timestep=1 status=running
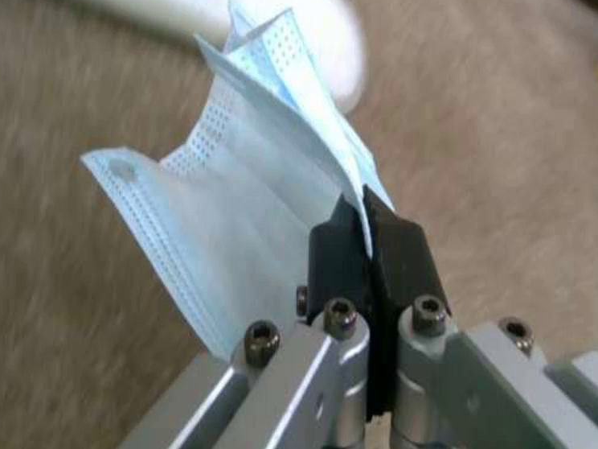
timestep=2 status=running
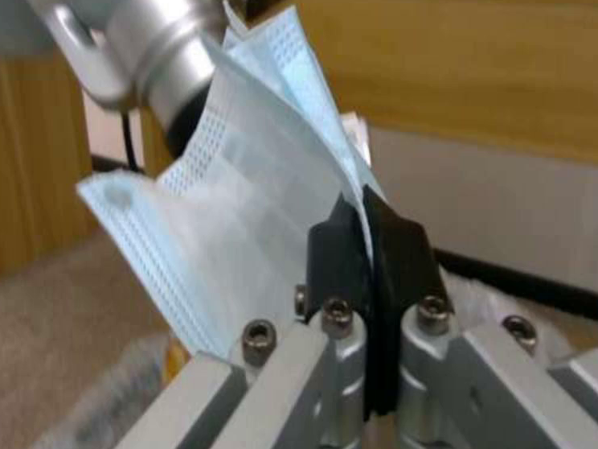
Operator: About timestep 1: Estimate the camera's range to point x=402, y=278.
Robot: 10.6 cm
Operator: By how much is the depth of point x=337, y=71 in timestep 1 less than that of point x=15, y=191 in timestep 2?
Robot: 66.7 cm
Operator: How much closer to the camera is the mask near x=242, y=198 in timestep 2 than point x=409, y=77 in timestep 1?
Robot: 21.1 cm
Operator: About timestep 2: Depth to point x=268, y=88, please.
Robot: 14.3 cm
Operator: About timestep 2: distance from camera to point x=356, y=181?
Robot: 13.1 cm
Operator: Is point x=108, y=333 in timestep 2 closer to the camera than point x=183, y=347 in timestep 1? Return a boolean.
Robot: false
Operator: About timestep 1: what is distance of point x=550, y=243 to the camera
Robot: 36.1 cm
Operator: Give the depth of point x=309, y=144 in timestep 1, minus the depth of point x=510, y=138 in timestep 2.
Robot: -10.1 cm
